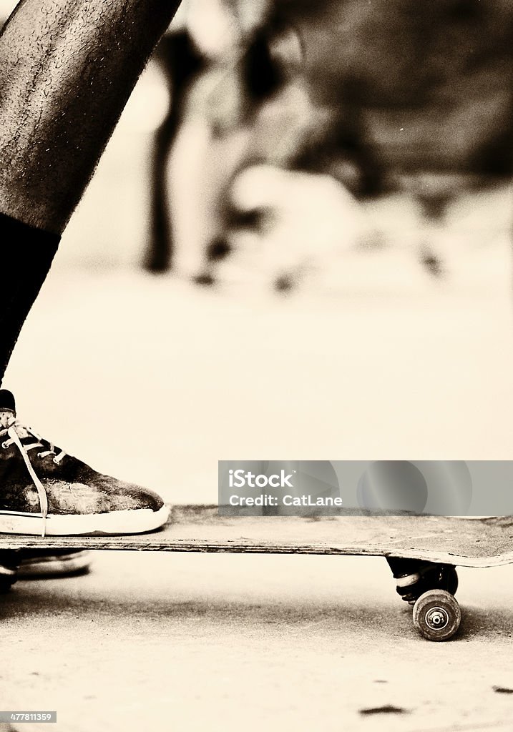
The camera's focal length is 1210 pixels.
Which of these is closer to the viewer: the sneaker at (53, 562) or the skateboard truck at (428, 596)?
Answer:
The skateboard truck
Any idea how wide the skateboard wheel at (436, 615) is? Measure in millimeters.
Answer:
51 millimeters
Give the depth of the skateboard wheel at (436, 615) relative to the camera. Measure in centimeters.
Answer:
123.7 centimeters
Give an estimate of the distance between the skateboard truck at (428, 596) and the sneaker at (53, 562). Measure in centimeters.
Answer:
50.7 centimeters
